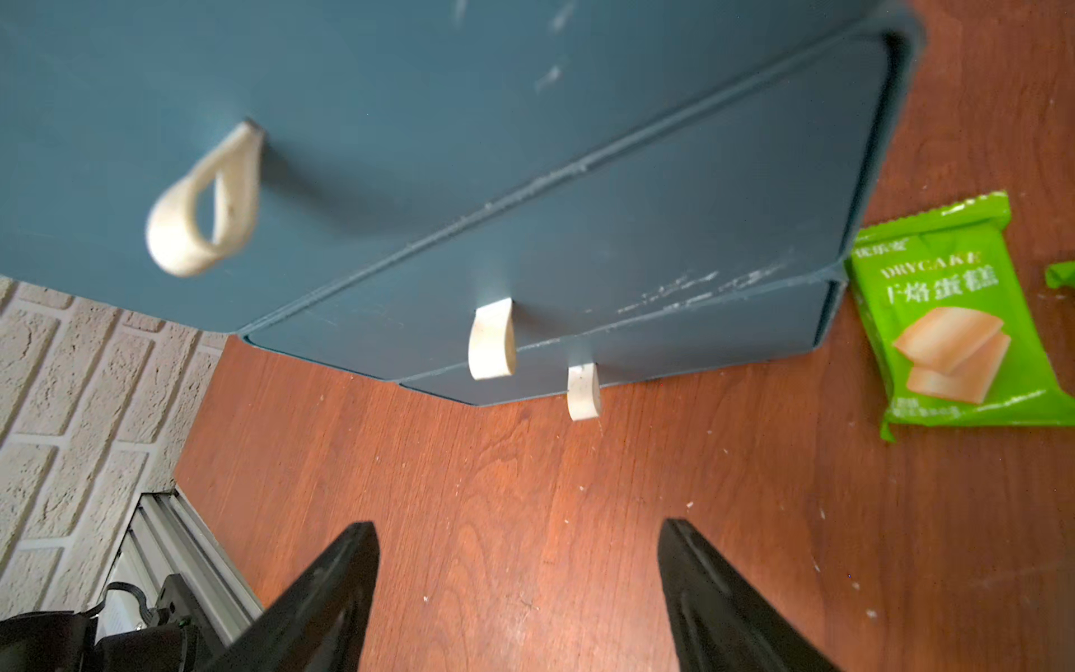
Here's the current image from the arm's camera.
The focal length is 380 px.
Q: Scanning the image like a line of English text, which would you come to first, the bright green cookie packet at (964, 365) or the white handle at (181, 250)?
A: The white handle.
Q: If we cropped this photo down to only its left half, would the part of the drawer at (770, 323) still be in it?
A: No.
Q: If you kept only the pixel columns with index below width / 2, would the part of the drawer at (770, 323) still be visible?
A: No.
Q: Suppose the image were accidentally flipped top-to-bottom. On which side of centre would the white handle then be, left or right?
A: Left.
Q: If you crop this photo from the bottom edge upward, is the white handle the last of the two to be cut away, compared with the bright green cookie packet at (964, 365)?
A: Yes.
